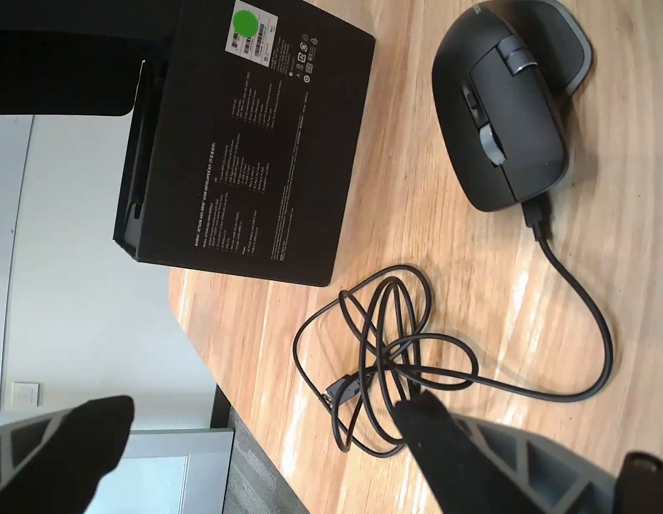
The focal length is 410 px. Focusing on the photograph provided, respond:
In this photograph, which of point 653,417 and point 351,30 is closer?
point 653,417

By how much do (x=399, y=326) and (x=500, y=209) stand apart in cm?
9.4

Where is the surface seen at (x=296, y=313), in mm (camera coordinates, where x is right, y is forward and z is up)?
(-30, 371, -50)

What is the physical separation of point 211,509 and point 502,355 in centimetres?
253.9

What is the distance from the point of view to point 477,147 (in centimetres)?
20.1

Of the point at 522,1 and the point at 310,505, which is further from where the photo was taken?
the point at 310,505

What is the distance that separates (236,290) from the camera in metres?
0.499

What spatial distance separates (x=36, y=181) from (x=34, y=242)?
0.939 ft

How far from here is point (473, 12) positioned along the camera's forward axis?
20.2cm

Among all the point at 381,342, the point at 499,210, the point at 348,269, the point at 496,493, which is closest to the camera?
the point at 496,493

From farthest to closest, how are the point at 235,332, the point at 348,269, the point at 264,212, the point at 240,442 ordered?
1. the point at 240,442
2. the point at 235,332
3. the point at 348,269
4. the point at 264,212

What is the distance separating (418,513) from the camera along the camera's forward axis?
0.729 feet

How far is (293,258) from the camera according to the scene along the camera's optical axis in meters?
0.310

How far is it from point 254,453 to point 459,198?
6.673ft

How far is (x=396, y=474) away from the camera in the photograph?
0.242 metres

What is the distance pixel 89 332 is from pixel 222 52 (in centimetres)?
197.9

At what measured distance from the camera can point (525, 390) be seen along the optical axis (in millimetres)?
184

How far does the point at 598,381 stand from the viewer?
0.162 meters

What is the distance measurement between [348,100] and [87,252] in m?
1.893

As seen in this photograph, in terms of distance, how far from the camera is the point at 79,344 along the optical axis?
1.782 meters

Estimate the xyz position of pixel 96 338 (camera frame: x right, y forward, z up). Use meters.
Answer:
(-1.170, 1.830, -0.396)

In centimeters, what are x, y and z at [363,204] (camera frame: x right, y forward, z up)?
(2.5, 31.6, 4.1)
